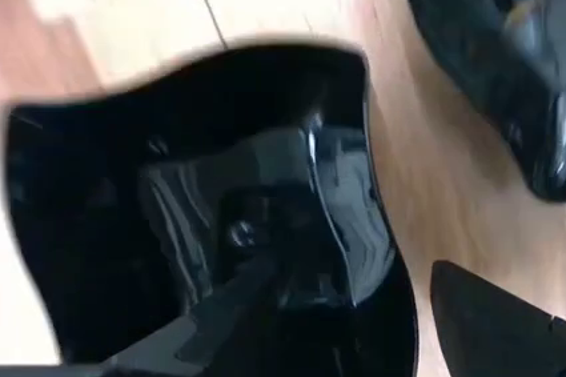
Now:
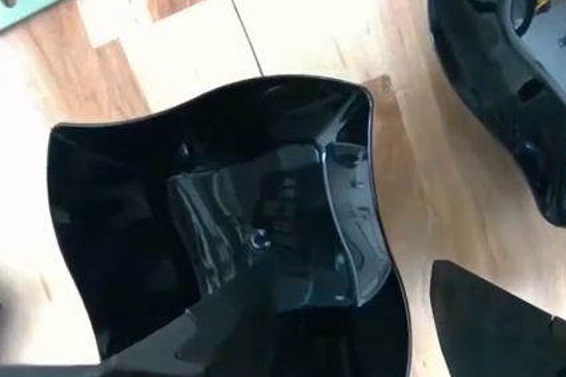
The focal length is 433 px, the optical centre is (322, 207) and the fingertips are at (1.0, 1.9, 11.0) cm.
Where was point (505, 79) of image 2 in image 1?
[487, 47]
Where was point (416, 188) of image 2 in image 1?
[393, 176]
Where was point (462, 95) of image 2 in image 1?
[445, 66]
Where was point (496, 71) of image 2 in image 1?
[477, 41]
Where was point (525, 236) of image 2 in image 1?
[508, 223]
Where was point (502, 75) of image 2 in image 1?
[483, 46]
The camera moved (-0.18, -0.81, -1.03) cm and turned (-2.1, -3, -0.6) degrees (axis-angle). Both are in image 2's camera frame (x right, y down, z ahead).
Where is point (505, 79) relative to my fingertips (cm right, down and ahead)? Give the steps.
Match in image 1: (487, 47)
Lens distortion: small
Without the rotation = (487, 47) rotated by (2.1, 3, 0.6) degrees = (518, 27)
Disparity in y = 27 - 79 = -52 px
Pixels from centre = 27 - 207 = -180 px
Depth = (focal length * move down - pixels from centre * move ahead) / disparity = (433 * (-0.81) - (-180) * (-1.03)) / (-52) = (-350.73 - 185.4) / (-52) = -536.13 / (-52) = 10.3 cm
Right of the camera = (x - centre x) * depth / focal length = (505 - 322) * 10.3 / 433 = 4.4 cm
Down from the camera = (y - centre y) * depth / focal length = (79 - 207) * 10.3 / 433 = -3.0 cm
Offset = (right, down, depth) - fingertips = (4.4, -3.0, 10.3) - (1.0, 1.9, 11.0) = (3.4, -4.9, -0.7) cm
Would the fingertips close on that exact spot? no
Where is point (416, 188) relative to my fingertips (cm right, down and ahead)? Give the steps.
Match in image 1: (393, 176)
Lens distortion: small
Without the rotation = (393, 176) rotated by (2.1, 3, 0.6) degrees = (417, 160)
Disparity in y = 160 - 188 = -28 px
Pixels from centre = 160 - 207 = -47 px
Depth = (focal length * move down - pixels from centre * move ahead) / disparity = (433 * (-0.81) - (-47) * (-1.03)) / (-28) = (-350.73 - 48.41) / (-28) = -399.14 / (-28) = 14.3 cm
Right of the camera = (x - centre x) * depth / focal length = (416 - 322) * 14.3 / 433 = 3.1 cm
Down from the camera = (y - centre y) * depth / focal length = (188 - 207) * 14.3 / 433 = -0.6 cm
Offset = (right, down, depth) - fingertips = (3.1, -0.6, 14.3) - (1.0, 1.9, 11.0) = (2.1, -2.5, 3.3) cm
Would the fingertips close on that exact spot? no
